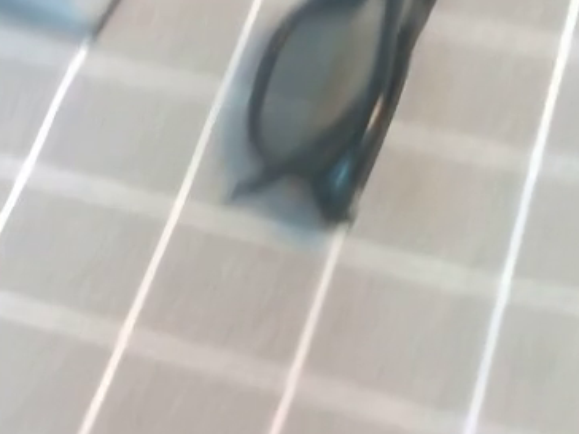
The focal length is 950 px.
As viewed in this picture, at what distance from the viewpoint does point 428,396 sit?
9.85 inches

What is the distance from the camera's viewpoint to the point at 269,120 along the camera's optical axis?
0.289 m

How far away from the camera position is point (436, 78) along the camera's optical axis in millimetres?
289

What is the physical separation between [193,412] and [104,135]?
0.296ft

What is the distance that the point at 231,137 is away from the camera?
288 mm

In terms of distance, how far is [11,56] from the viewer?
1.005ft

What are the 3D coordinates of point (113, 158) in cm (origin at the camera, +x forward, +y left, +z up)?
(28.9, 5.2, 1.8)

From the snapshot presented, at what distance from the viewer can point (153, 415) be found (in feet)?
0.839

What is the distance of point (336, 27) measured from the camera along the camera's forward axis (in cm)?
30.0

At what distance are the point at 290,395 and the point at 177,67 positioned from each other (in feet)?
0.361

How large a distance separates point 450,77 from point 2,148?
137 millimetres

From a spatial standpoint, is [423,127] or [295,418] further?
[423,127]

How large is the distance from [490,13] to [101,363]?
157 millimetres

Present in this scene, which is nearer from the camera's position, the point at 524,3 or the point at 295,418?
the point at 295,418

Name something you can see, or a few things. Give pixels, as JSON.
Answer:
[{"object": "glasses", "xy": [325, 78]}]

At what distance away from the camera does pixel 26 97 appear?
30.0cm

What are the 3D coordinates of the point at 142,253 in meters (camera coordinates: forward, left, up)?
(0.275, 0.042, -0.010)
